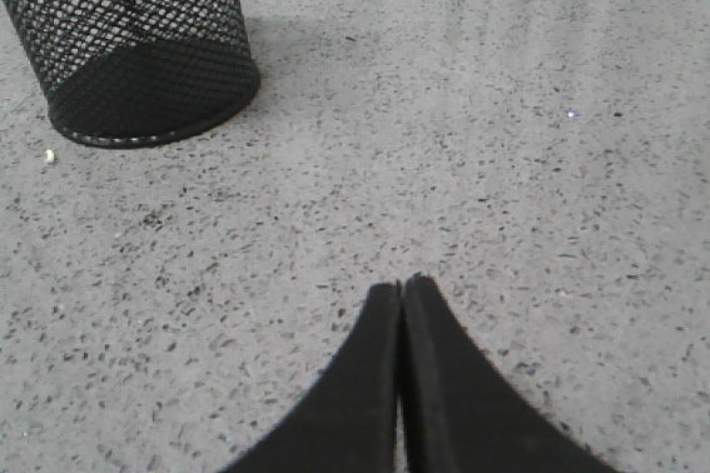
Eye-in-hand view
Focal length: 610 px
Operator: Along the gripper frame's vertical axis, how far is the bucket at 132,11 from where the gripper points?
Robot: up 0.044 meters
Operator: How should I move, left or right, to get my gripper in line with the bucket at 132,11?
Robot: left
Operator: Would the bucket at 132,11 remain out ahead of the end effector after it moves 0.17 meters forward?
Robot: no
